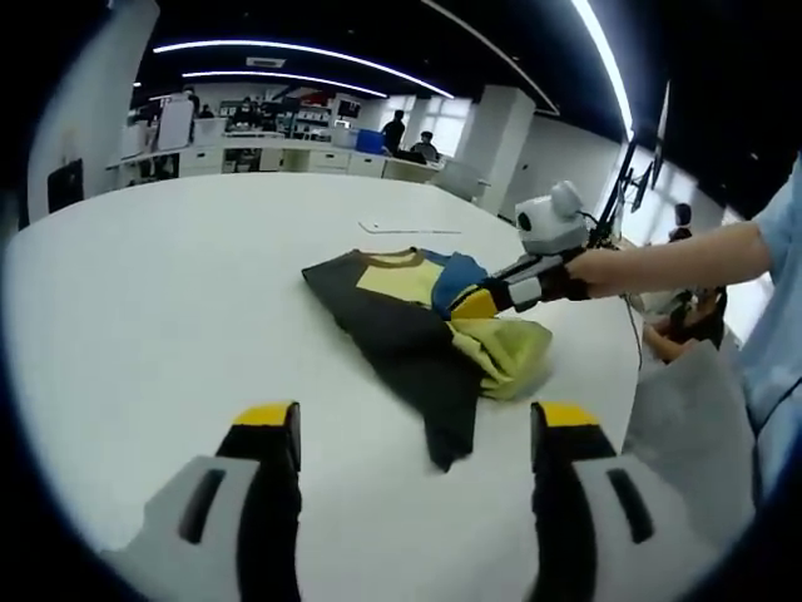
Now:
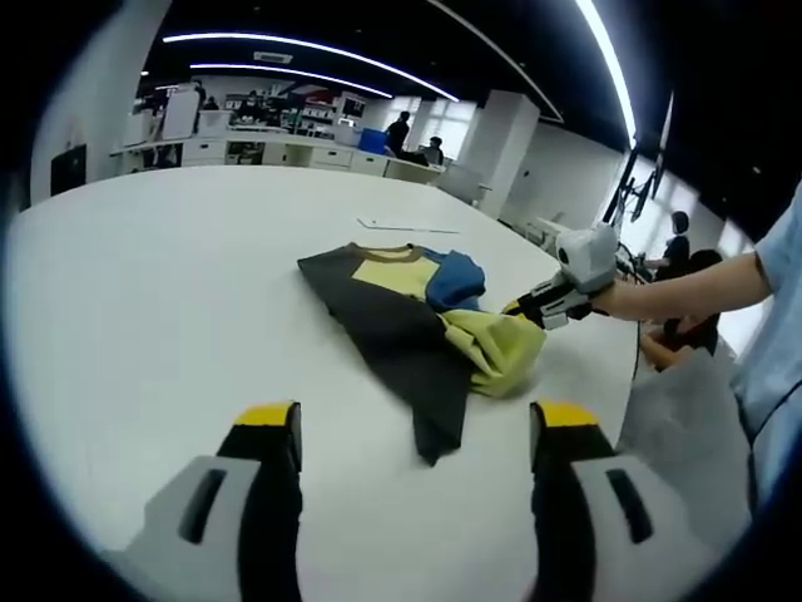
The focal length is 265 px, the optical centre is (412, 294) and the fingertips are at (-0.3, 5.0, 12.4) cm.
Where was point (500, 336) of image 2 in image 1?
[507, 341]
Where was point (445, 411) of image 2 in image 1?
[455, 417]
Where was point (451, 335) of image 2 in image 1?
[459, 342]
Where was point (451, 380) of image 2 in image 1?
[461, 386]
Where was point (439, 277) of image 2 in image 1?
[443, 281]
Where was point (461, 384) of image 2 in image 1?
[471, 390]
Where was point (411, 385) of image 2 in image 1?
[421, 393]
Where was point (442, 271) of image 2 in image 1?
[447, 274]
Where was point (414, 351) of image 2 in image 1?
[422, 359]
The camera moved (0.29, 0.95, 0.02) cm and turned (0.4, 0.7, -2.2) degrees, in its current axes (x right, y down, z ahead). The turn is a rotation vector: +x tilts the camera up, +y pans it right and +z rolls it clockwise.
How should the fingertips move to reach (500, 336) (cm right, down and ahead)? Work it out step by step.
Same point in image 1: (507, 341)
Lens distortion: small
Without the rotation = (507, 341) rotated by (-0.4, -0.7, 2.2) degrees = (502, 346)
Parallax in y = 346 - 336 = 10 px
Pixels from centre = 346 - 294 = 52 px
Depth = (focal length · move down - pixels from centre · move ahead) / parallax = (265 · 0.95 - 52 · 0.02) / 10 = (251.75 - 1.04) / 10 = 250.71 / 10 = 25.1 cm
Right of the camera ≈ 8.8 cm
Down from the camera ≈ 4.2 cm
Offset = (right, down, depth) - fingertips = (8.8, 4.2, 25.1) - (-0.3, 5.0, 12.4) = (9.1, -0.8, 12.7) cm
Would the fingertips close on that exact spot? no
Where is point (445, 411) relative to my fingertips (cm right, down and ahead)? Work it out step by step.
Same point in image 1: (455, 417)
Lens distortion: too large to triangulate
Estimated depth ≈ 20.8 cm
Right of the camera ≈ 2.8 cm
Down from the camera ≈ 10.0 cm
Offset = (right, down, depth) - fingertips = (2.8, 10.0, 20.8) - (-0.3, 5.0, 12.4) = (3.1, 5.0, 8.4) cm
Would the fingertips close on that exact spot? no
